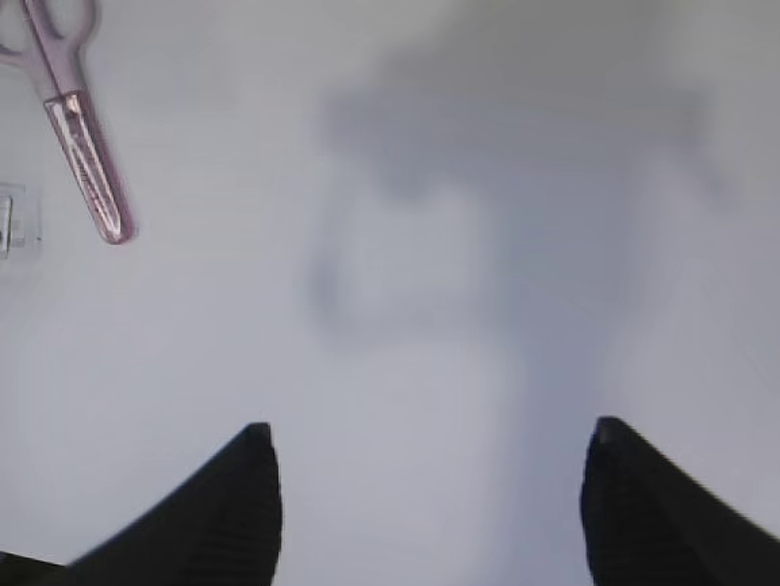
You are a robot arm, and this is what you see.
Advance the TCP 0.3 meters along its approach direction: would it remain short of the scissors?
A. Yes B. No
B.
Gripper needs to face the scissors. What's the shift across and up/down?
A. 0.166 meters left / 0.048 meters down B. 0.166 meters left / 0.048 meters up C. 0.166 meters right / 0.048 meters up D. 0.166 meters right / 0.048 meters down
B.
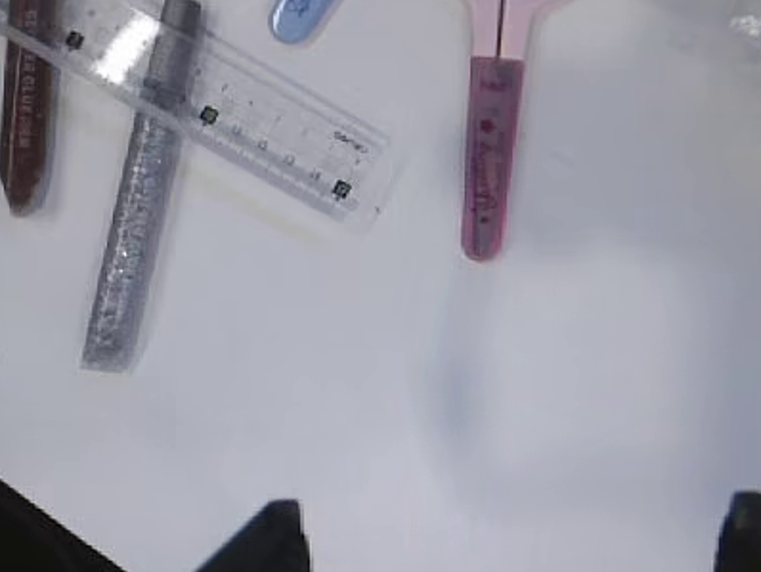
Advance the TCP 0.1 meters along its approach direction: would it remain short of the scissors?
A. No B. Yes
B.
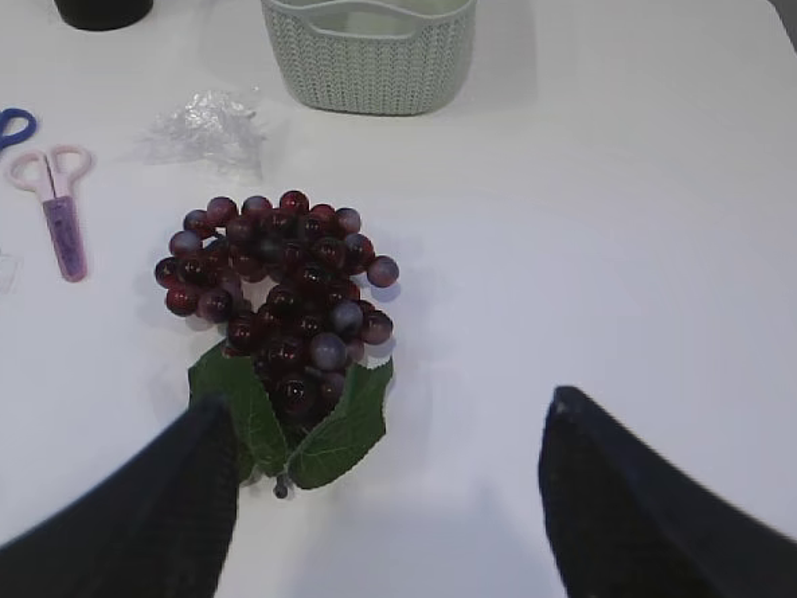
Advance the TCP 0.6 meters along its approach direction: would it remain short of the basket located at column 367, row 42?
A. No B. Yes
A.
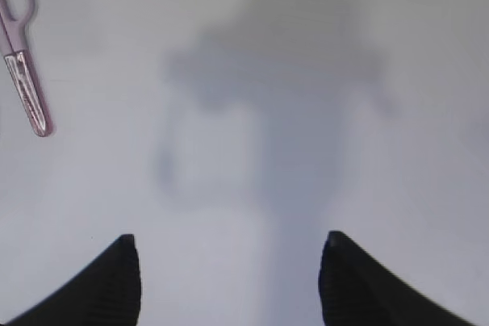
Advance the TCP 0.38 meters along its approach direction: would it remain short of the scissors?
A. No B. Yes
A.
